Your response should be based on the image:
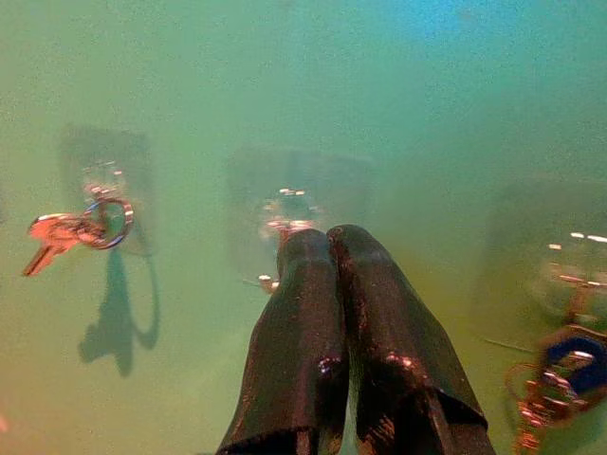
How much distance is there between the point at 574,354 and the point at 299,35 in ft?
0.396

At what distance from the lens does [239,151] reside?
0.469ft

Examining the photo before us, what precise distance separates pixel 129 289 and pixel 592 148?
0.625ft

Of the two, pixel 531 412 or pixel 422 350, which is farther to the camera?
pixel 531 412

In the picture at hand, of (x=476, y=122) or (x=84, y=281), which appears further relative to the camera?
(x=84, y=281)

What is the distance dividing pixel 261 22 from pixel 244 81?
0.020 metres

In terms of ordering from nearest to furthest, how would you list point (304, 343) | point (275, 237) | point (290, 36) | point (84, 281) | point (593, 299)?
1. point (304, 343)
2. point (593, 299)
3. point (290, 36)
4. point (275, 237)
5. point (84, 281)

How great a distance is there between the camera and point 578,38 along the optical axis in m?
0.092

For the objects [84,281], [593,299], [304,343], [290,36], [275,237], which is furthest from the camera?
[84,281]

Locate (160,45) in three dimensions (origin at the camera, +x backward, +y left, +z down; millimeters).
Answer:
(-144, 54, -67)

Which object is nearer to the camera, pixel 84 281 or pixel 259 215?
pixel 259 215

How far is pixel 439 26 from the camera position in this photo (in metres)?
0.104

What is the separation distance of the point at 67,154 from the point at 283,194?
0.371 feet

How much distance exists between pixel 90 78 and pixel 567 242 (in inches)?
7.29

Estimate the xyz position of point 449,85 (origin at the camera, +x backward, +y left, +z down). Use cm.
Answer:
(-10.7, -4.1, -3.8)

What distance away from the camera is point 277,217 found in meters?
0.144

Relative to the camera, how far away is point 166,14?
139 millimetres

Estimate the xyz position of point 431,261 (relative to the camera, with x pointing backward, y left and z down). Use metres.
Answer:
(-0.121, -0.040, 0.012)

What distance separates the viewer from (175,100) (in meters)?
0.147

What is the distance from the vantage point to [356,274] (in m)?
0.074

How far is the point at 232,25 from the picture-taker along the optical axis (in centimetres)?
12.9

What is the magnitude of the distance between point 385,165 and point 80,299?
0.179 meters

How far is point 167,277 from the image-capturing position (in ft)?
0.578
